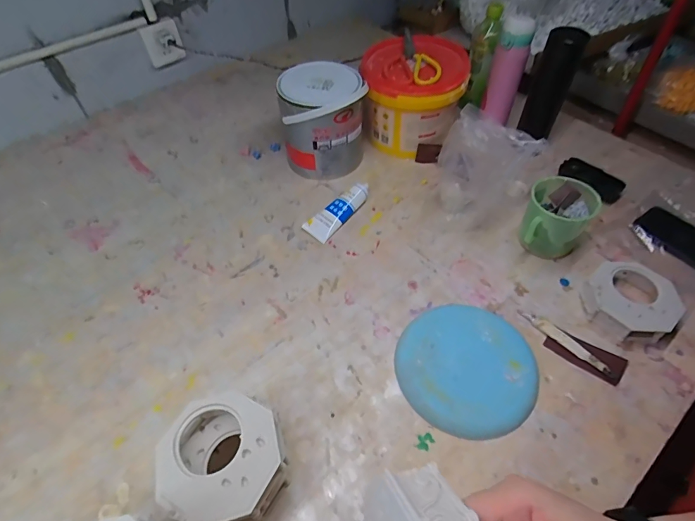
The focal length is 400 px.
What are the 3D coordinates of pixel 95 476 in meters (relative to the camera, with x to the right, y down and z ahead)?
(-0.304, 0.261, 0.486)

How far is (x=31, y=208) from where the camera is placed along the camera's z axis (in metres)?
0.77

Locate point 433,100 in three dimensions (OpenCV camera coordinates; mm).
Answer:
(159, -296, 743)

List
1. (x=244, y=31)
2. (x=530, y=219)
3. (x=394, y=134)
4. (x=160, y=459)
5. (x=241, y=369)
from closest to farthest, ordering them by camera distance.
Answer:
1. (x=160, y=459)
2. (x=241, y=369)
3. (x=530, y=219)
4. (x=394, y=134)
5. (x=244, y=31)

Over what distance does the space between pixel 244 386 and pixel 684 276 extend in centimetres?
72.3

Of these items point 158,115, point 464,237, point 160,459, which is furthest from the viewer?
point 158,115

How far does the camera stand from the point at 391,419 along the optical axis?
20.37 inches

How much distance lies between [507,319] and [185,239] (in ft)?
1.84

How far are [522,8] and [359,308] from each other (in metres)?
0.90

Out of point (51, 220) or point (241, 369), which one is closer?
point (241, 369)

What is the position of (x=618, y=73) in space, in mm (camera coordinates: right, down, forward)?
(683, -471, 1012)

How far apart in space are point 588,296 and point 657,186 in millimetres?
360

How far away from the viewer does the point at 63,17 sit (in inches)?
34.24

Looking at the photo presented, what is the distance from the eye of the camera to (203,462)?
42.3cm

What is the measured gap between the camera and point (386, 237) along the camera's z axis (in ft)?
2.36

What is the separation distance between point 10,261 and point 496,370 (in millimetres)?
822

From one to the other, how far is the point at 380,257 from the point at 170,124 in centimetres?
65.3

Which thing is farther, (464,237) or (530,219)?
(464,237)

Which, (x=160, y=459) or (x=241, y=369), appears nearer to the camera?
(x=160, y=459)

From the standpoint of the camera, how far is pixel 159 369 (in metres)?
0.57

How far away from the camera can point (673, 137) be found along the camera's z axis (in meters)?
0.94

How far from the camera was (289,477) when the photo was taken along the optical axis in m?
0.47

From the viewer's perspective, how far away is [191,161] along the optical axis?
86.8cm
